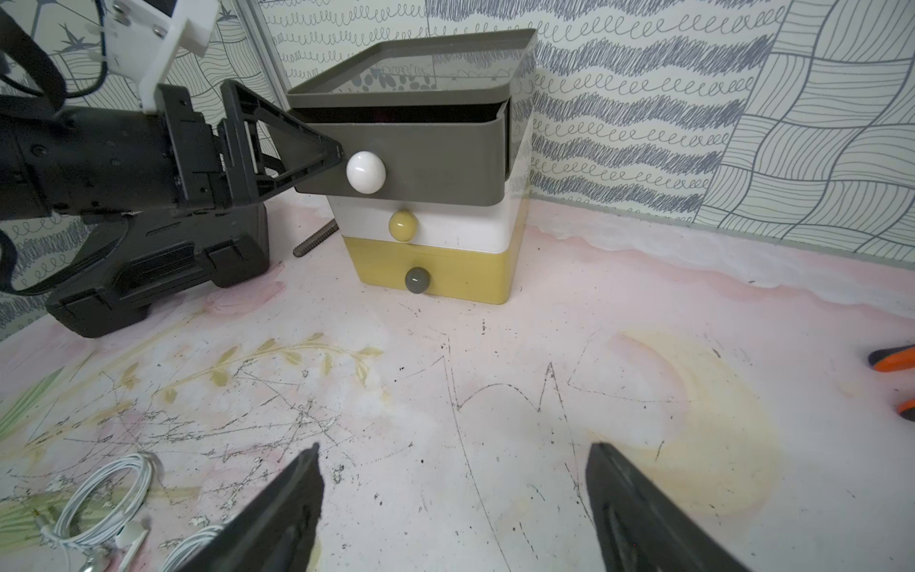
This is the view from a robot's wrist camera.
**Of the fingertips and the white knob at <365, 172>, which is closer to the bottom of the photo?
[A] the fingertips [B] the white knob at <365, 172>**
A

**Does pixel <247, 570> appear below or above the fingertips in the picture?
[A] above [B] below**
B

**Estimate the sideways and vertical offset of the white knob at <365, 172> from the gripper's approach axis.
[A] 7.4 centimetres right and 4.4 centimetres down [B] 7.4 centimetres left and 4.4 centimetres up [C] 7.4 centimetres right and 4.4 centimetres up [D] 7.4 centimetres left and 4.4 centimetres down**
B

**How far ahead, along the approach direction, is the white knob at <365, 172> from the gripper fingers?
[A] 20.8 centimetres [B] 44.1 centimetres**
A

